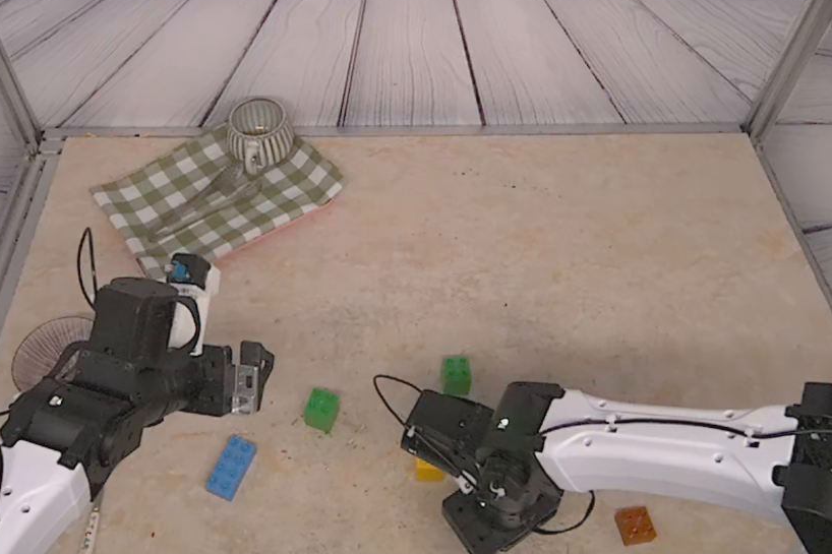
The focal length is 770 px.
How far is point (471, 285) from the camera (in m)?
1.05
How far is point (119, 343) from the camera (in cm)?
60.0
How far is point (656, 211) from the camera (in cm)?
113.5
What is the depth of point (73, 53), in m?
1.16
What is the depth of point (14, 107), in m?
1.20
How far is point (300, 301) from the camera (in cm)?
103.4
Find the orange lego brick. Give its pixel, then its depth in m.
(634, 525), 0.827 m
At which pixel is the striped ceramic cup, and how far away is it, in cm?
(260, 136), 113.1 cm
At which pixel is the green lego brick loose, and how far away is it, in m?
(320, 407), 0.900 m
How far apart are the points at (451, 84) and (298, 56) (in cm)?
24.5
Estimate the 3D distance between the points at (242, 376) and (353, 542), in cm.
25.9
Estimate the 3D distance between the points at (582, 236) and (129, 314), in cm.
71.5
